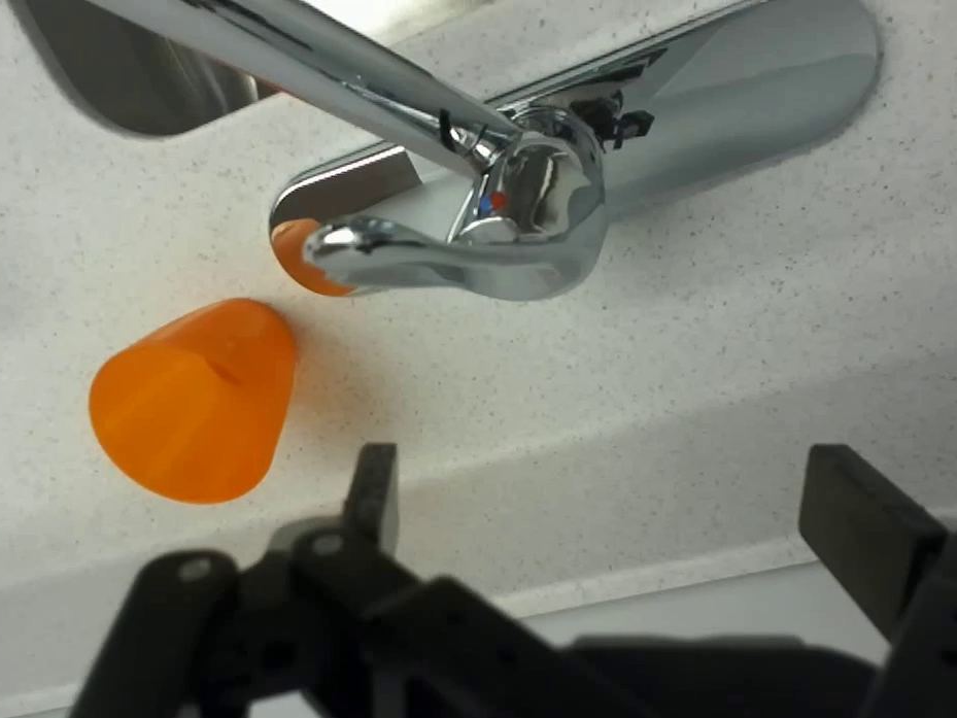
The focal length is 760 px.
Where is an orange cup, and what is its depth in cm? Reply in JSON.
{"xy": [199, 406], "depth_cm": 36.1}
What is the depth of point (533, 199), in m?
0.226
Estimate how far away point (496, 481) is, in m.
0.375
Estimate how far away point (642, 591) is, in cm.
29.8
